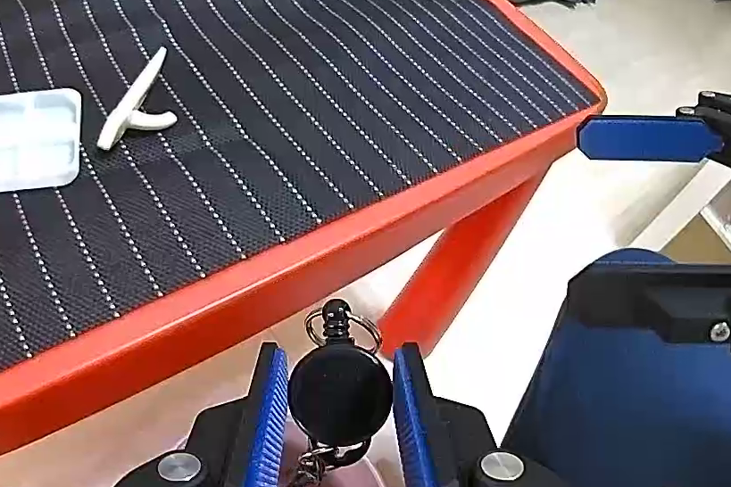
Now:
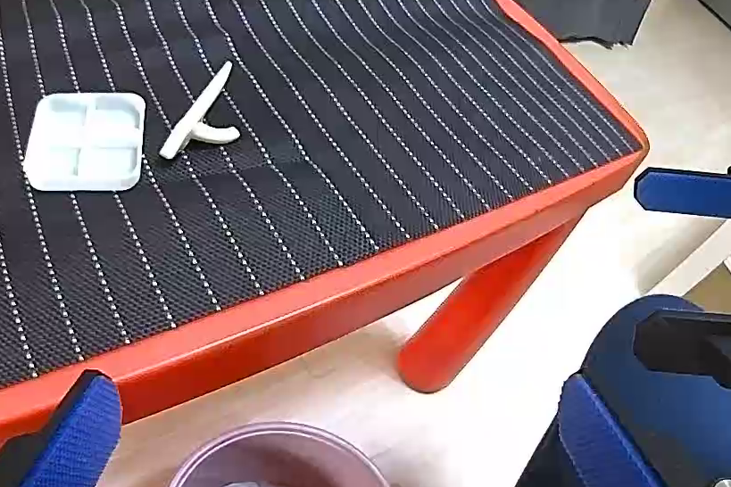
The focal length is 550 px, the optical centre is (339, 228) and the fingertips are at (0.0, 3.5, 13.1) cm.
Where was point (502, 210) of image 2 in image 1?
[451, 173]
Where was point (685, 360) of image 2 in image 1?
[620, 315]
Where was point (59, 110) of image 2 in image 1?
out of view
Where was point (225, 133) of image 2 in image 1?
[161, 118]
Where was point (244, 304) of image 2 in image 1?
[186, 288]
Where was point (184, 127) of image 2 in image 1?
[119, 115]
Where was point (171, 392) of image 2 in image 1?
[121, 382]
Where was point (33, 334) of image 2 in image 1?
out of view
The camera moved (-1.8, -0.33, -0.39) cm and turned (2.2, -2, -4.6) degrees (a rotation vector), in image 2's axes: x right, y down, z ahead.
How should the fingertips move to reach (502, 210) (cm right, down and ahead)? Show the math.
Same point in image 1: (451, 173)
Lens distortion: too large to triangulate
Depth by eye ≈ 30.4 cm
Right of the camera ≈ 9.3 cm
Down from the camera ≈ -1.1 cm
From the fingertips = (right, down, depth) - fingertips = (9.3, -1.1, 30.4) - (0.0, 3.5, 13.1) = (9.3, -4.6, 17.3) cm
Between the fingers? no
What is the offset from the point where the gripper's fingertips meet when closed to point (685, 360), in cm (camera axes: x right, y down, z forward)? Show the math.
Same point in image 1: (620, 315)
Lens distortion: too large to triangulate
Depth by eye ≈ 11.9 cm
Right of the camera ≈ 8.9 cm
Down from the camera ≈ 3.4 cm
From the fingertips = (right, down, depth) - fingertips = (8.9, 3.4, 11.9) - (0.0, 3.5, 13.1) = (8.9, -0.1, -1.2) cm
Between the fingers? no
